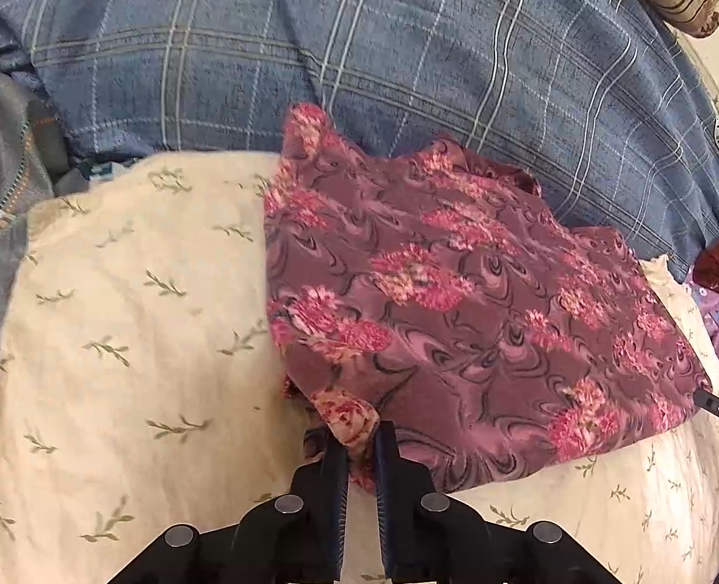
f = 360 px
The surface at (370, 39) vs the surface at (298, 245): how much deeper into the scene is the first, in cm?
Around 5.9cm, I think.
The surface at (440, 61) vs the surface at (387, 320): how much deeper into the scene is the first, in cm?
Around 8.7cm, I think.
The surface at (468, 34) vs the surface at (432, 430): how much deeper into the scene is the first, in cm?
Around 11.2cm, I think.
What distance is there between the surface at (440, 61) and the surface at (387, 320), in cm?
Around 25.2cm.
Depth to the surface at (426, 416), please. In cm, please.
Looks like 15.1cm.
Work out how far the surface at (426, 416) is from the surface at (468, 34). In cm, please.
Approximately 32.1cm.
